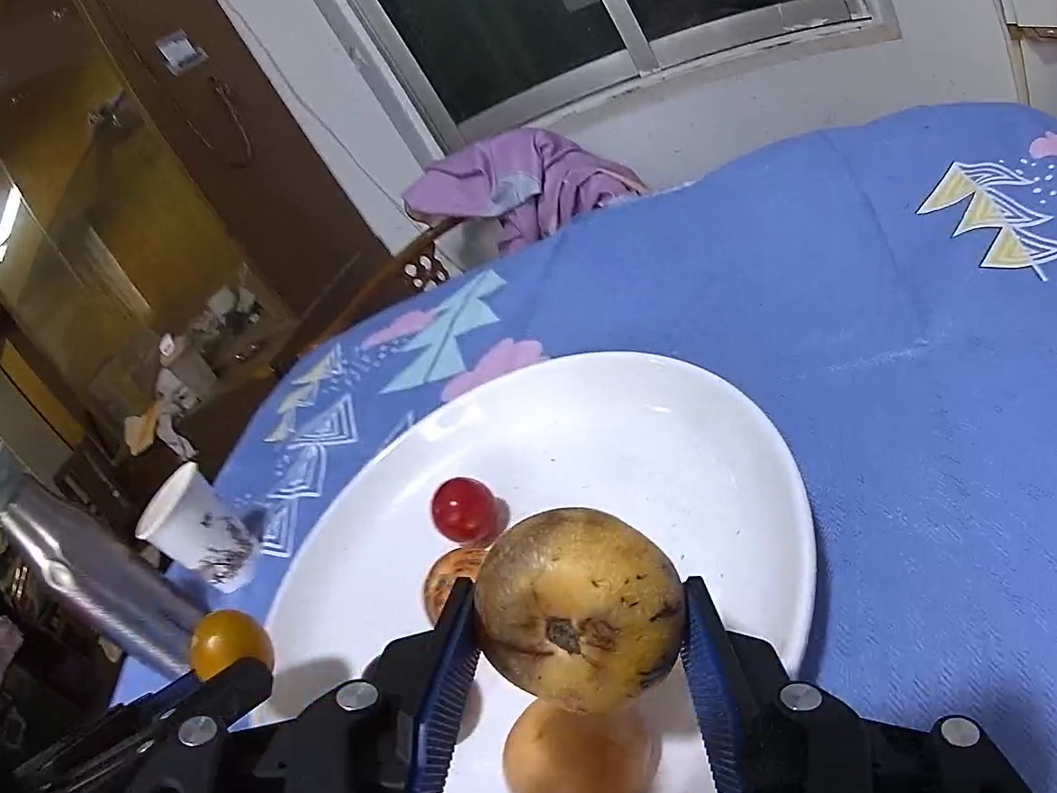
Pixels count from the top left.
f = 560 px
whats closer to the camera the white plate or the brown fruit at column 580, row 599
the brown fruit
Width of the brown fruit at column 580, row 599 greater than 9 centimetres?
no
